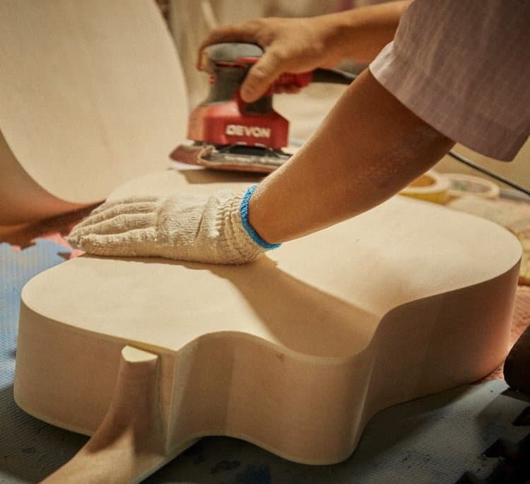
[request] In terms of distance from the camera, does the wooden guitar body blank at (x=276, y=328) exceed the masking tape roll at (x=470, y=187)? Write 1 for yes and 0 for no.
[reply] 0
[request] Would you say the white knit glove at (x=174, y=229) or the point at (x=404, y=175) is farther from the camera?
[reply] The white knit glove at (x=174, y=229)
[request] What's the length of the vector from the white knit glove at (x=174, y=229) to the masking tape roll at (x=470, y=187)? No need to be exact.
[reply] About 76 centimeters
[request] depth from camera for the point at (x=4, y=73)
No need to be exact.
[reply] About 110 centimeters
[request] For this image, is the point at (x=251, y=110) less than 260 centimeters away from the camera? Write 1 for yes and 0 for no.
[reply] 1
